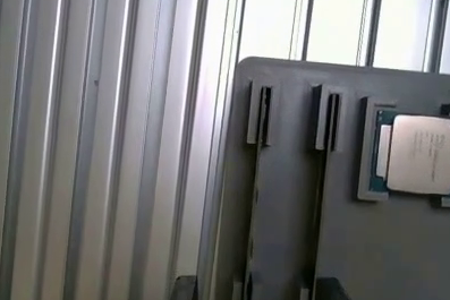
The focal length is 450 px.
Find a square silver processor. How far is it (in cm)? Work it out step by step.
Pixel: (425, 142)
Opposite edges: (421, 192), (426, 116)
Apparent size = sqrt((426 - 421)^2 + (192 - 116)^2) = 76 px
Physical size: about 4.2 cm
Depth = focal length * physical size / apparent size = 450 * 4.2 / 76 = 24.9 cm
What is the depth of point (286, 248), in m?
0.258
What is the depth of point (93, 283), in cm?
26.9
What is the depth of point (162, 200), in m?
0.267
